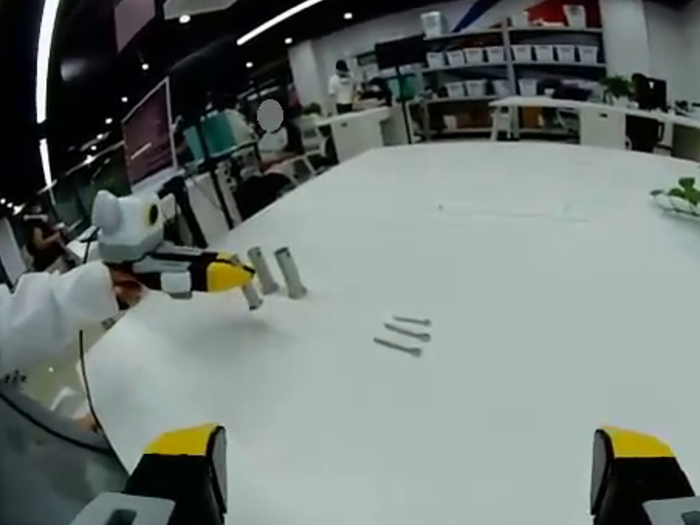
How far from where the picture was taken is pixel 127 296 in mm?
306

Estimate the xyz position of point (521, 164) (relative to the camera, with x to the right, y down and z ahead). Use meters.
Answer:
(0.406, -0.246, 0.701)

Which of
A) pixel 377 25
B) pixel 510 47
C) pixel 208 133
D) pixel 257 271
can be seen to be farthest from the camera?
pixel 377 25

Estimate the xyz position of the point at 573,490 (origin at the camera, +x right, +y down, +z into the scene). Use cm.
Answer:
(13.5, 14.2, 13.3)

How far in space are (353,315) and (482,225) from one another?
251 mm

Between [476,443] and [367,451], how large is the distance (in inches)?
3.08

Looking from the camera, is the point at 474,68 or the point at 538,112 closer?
the point at 538,112

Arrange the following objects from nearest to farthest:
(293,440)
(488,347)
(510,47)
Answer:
(293,440)
(488,347)
(510,47)

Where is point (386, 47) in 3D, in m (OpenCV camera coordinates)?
(0.347, -2.630, 3.383)

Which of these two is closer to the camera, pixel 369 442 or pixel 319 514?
pixel 319 514

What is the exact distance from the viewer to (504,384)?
0.23 meters

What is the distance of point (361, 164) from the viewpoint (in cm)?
101.2

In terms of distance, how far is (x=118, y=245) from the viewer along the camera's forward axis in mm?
277

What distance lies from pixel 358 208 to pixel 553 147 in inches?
25.66

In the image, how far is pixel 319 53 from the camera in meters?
5.52

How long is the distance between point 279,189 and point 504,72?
4.00m

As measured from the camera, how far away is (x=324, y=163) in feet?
12.21

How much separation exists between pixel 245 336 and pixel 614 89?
3.39 meters

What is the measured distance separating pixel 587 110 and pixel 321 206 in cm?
252.8

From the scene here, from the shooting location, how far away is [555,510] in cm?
12.7

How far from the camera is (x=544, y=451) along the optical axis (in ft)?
0.54

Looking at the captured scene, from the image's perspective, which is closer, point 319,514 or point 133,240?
point 319,514

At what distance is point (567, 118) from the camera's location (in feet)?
10.40
